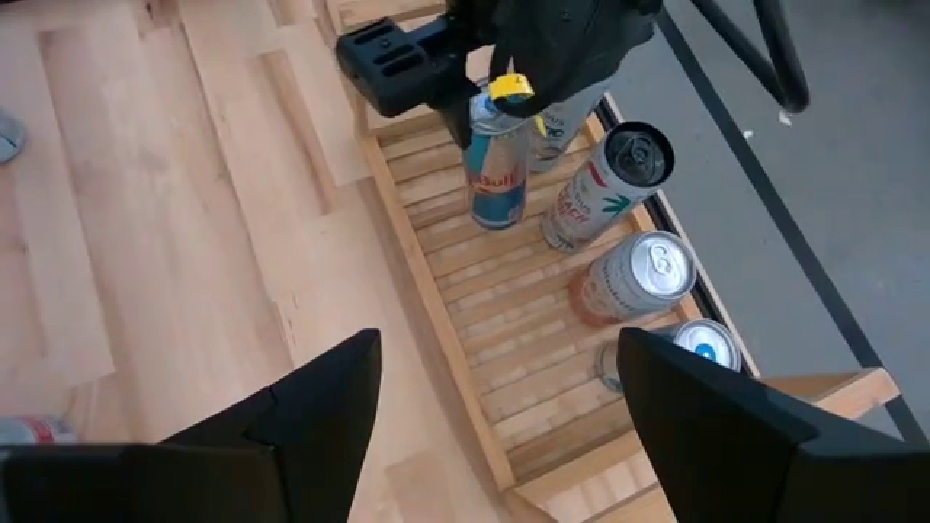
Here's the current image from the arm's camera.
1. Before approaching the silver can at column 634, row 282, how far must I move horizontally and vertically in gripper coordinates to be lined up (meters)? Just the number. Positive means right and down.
0.121, 0.083
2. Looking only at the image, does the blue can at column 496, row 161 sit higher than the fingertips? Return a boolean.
true
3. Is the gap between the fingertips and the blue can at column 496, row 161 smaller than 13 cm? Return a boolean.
false
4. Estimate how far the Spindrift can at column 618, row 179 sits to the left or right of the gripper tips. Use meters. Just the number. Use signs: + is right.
0.103
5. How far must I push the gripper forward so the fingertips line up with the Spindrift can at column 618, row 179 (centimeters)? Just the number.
24.8
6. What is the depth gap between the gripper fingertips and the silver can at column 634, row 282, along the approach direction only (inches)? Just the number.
9.3
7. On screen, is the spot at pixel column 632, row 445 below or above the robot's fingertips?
below
